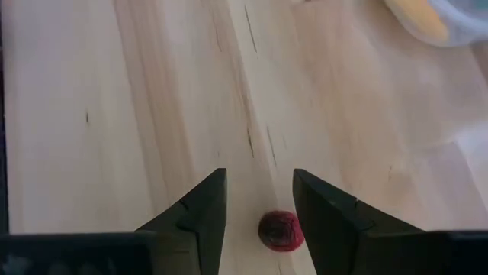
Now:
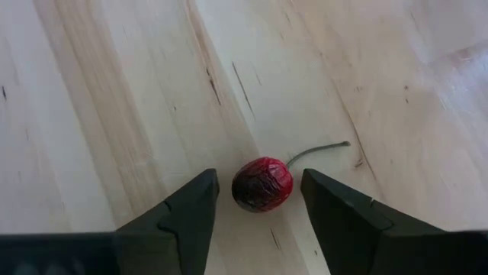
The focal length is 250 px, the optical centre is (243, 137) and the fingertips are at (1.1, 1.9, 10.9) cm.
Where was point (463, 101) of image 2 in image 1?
[429, 185]
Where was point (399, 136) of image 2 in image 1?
[381, 204]
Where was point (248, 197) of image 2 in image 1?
[270, 234]
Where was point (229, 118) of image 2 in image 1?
[258, 169]
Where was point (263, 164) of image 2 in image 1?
[282, 218]
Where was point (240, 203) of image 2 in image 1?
[262, 237]
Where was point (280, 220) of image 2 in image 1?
[288, 261]
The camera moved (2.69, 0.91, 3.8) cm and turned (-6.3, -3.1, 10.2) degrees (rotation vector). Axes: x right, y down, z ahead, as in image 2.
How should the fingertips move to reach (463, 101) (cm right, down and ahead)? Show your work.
In image 1: (429, 185)
Lens distortion: small
Corrected for the turn = (429, 185) rotated by (6.3, 3.1, -10.2) degrees = (453, 123)
Parallax in y = 123 - 101 = 22 px
Pixels from centre = 123 - 137 = -14 px
Depth = (focal length · move down - pixels from centre · move ahead) / parallax = (250 · 0.91 - (-14) · 3.8) / 22 = (227.5 - (-53.2)) / 22 = 280.7 / 22 = 12.8 cm
Right of the camera ≈ 11.5 cm
Down from the camera ≈ -1.9 cm
Offset = (right, down, depth) - fingertips = (11.5, -1.9, 12.8) - (1.1, 1.9, 10.9) = (10.4, -3.8, 1.9) cm
Would closing now pinch that exact spot? no
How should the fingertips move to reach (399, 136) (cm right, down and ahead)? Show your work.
In image 1: (381, 204)
Lens distortion: small
Corrected for the turn = (381, 204) rotated by (6.3, 3.1, -10.2) degrees = (404, 150)
Parallax in y = 150 - 136 = 14 px
Pixels from centre = 150 - 137 = 13 px
Depth = (focal length · move down - pixels from centre · move ahead) / parallax = (250 · 0.91 - 13 · 3.8) / 14 = (227.5 - 49.4) / 14 = 178.1 / 14 = 12.7 cm
Right of the camera = (x - centre x) · depth / focal length = (399 - 243) · 12.7 / 250 = 7.9 cm
Down from the camera = (y - centre y) · depth / focal length = (136 - 137) · 12.7 / 250 = -0.1 cm
Offset = (right, down, depth) - fingertips = (7.9, -0.1, 12.7) - (1.1, 1.9, 10.9) = (6.8, -2.0, 1.8) cm
Would closing now pinch that exact spot? no
